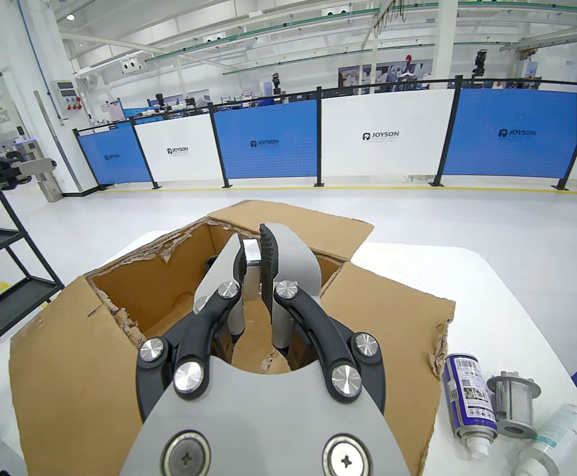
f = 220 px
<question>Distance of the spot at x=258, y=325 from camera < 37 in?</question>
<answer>yes</answer>
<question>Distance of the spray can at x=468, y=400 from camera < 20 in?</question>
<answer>yes</answer>
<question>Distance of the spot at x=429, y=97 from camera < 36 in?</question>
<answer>no</answer>
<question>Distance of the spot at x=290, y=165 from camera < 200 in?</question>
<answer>yes</answer>
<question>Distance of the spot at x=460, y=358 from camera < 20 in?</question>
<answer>yes</answer>
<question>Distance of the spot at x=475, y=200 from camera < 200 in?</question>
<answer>yes</answer>
